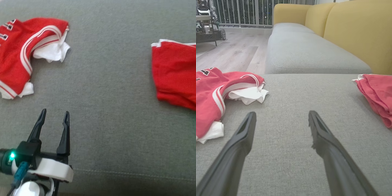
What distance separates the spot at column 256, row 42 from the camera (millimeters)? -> 2665 mm
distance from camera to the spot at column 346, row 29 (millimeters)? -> 1116 mm
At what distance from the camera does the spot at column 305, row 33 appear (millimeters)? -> 1439 mm
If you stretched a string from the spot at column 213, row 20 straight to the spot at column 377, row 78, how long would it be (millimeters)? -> 3092 mm
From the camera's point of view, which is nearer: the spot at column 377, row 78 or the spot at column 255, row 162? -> the spot at column 255, row 162
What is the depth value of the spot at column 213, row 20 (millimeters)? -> 2436 mm
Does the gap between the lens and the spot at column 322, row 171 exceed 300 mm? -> no
